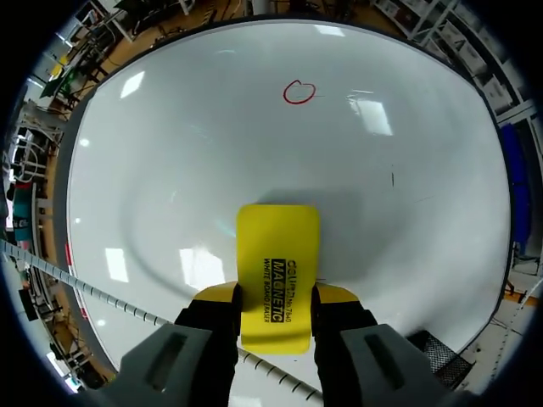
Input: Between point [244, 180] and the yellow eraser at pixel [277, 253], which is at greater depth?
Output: Point [244, 180] lies farther out.
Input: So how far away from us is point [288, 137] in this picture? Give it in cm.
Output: 13.1 centimeters or so.
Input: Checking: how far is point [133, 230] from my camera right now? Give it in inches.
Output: It's about 5.2 inches away.
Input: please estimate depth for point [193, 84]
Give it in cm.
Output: Estimated at 13.7 centimeters.
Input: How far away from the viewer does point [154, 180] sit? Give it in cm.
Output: 13.3 centimeters, roughly.
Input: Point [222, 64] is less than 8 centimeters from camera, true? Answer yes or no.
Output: no
